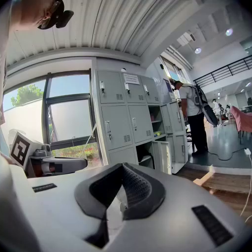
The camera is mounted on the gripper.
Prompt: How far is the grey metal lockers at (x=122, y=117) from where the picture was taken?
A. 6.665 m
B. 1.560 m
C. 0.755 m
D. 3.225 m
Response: C

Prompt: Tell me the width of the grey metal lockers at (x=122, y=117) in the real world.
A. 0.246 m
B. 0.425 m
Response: A

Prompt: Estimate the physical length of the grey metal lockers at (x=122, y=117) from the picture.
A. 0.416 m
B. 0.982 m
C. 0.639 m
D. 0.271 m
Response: A

